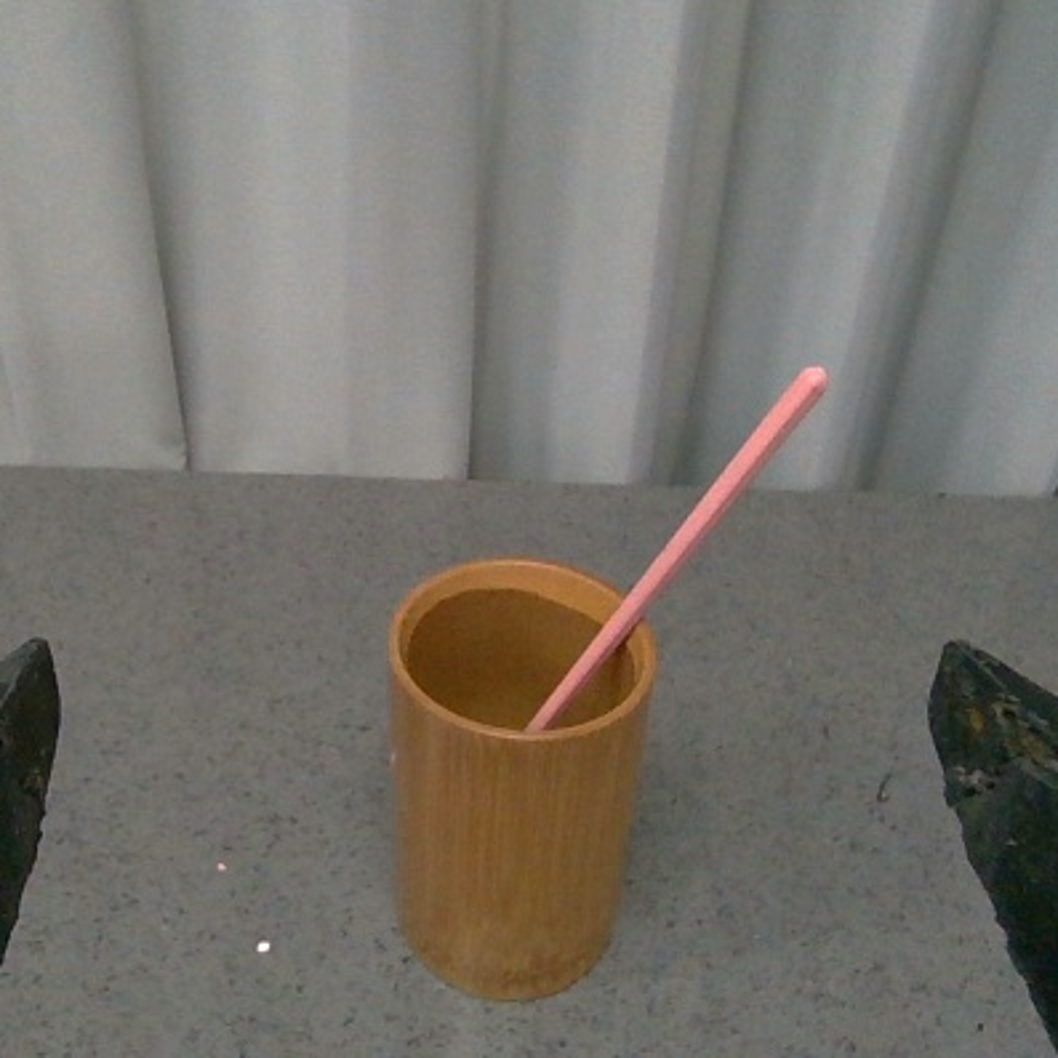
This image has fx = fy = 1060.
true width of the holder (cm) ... 7
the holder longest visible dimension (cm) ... 15
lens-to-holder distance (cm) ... 30
